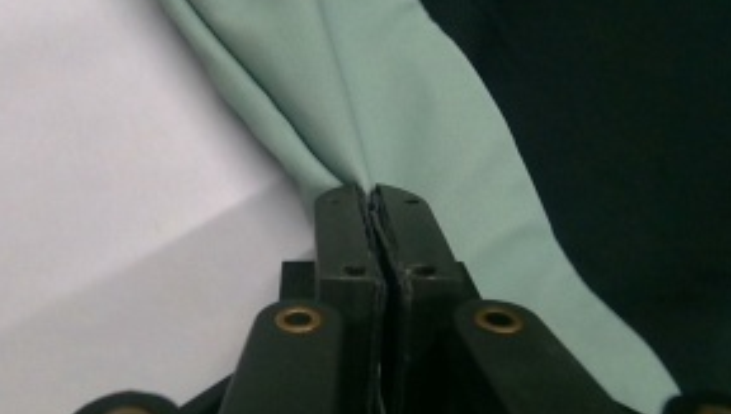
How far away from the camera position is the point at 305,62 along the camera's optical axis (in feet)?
0.404

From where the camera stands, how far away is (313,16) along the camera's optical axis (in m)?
0.129

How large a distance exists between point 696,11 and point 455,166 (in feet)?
0.453

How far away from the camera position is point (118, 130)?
4.98 inches

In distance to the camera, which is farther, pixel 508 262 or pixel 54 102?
pixel 508 262

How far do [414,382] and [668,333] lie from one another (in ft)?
0.401

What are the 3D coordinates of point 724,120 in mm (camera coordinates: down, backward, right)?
(-31, -209, 127)

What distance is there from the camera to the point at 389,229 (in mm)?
94

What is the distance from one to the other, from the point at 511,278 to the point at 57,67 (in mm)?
126

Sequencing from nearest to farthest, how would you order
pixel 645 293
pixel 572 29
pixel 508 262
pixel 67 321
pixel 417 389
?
1. pixel 417 389
2. pixel 67 321
3. pixel 508 262
4. pixel 645 293
5. pixel 572 29

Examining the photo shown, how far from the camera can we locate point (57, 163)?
119 mm

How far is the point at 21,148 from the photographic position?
11.7 cm

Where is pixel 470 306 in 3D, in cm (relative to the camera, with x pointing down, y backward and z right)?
(1.3, -7.5, 1.4)

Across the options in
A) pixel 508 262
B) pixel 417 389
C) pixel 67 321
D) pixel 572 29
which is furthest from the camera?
pixel 572 29

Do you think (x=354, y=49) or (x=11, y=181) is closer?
(x=11, y=181)

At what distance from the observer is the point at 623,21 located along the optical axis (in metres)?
0.207

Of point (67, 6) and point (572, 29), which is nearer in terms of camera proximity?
point (67, 6)

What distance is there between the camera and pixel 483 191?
0.514 feet

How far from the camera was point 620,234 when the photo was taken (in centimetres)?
17.7

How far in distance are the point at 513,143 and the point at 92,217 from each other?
0.120m

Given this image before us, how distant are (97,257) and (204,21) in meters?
0.060

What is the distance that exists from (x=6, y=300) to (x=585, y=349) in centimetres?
14.1

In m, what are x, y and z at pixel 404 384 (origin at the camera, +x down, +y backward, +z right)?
(0.026, -0.080, 0.005)
